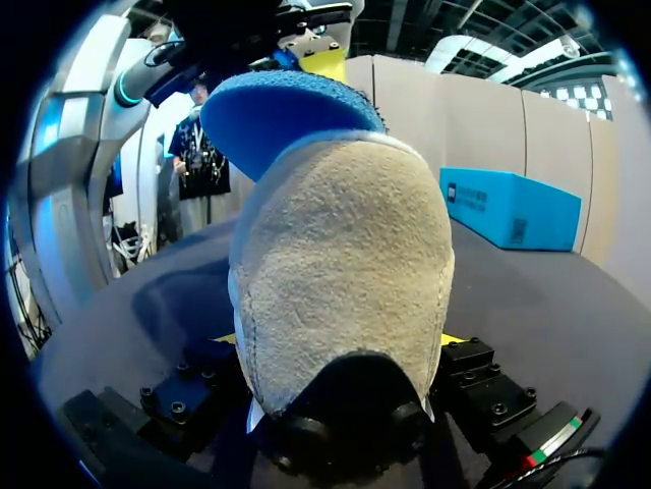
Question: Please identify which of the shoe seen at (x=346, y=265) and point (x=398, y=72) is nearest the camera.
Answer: shoe seen at (x=346, y=265)

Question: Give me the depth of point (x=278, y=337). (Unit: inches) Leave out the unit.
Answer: 2.1

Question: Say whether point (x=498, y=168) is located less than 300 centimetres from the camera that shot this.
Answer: Yep.

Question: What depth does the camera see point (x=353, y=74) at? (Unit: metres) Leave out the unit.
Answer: 1.276

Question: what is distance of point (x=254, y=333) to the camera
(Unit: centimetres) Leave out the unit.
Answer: 5.6

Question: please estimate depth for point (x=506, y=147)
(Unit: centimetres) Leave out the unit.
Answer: 127.4

